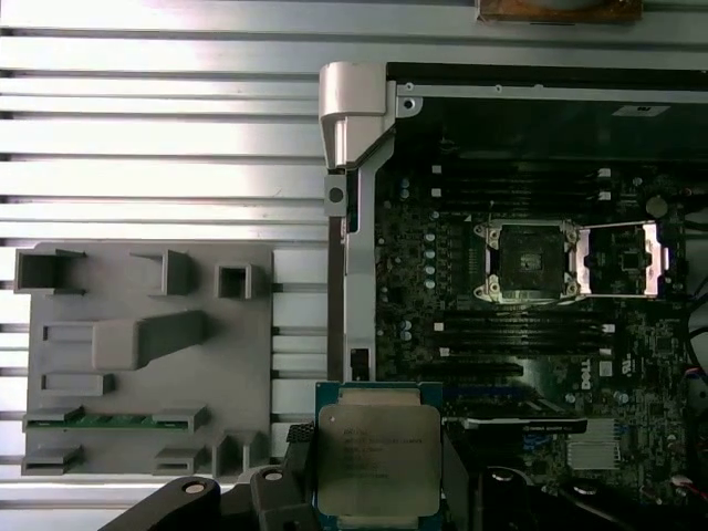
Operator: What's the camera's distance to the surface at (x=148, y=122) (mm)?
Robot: 411mm
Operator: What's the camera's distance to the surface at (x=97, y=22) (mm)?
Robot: 414mm
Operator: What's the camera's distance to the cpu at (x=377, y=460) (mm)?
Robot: 150mm
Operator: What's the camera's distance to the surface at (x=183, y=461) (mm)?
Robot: 370mm
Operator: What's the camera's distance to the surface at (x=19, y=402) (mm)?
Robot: 398mm
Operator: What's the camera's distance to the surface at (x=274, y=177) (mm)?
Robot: 410mm
